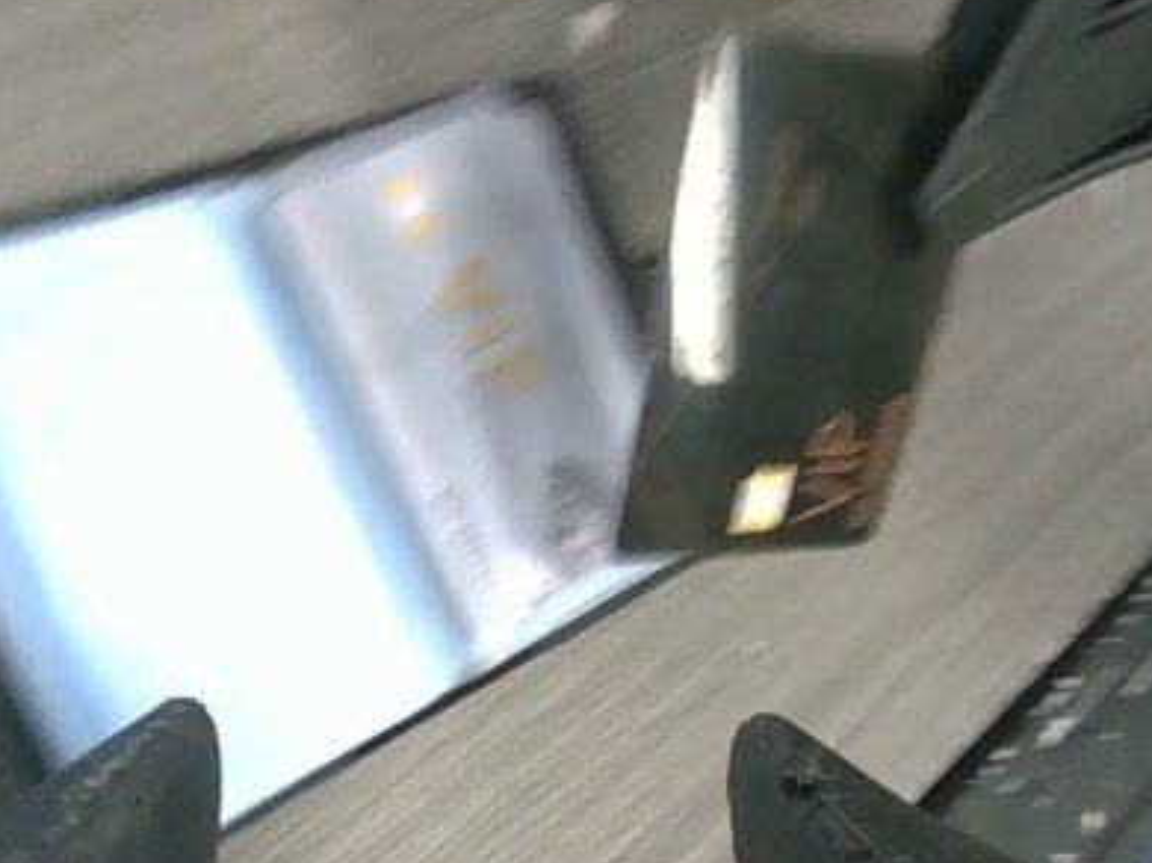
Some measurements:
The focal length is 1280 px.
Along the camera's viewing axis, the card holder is 199 mm out.
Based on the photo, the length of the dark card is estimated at 80 mm.
